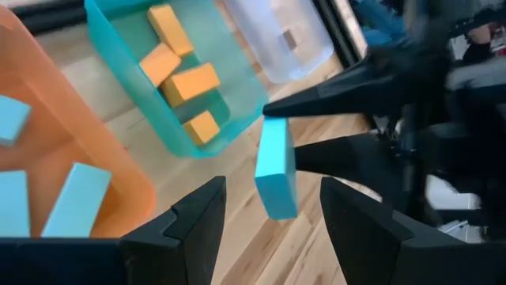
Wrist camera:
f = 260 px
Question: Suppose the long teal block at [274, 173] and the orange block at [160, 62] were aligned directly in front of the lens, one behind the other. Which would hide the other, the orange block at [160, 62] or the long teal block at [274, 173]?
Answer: the long teal block

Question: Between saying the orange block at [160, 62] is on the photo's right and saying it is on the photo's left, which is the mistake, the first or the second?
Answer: the first

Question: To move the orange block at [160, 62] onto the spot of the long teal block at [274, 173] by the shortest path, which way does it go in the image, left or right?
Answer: right

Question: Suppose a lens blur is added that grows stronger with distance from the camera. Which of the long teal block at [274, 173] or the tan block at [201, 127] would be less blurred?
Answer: the long teal block

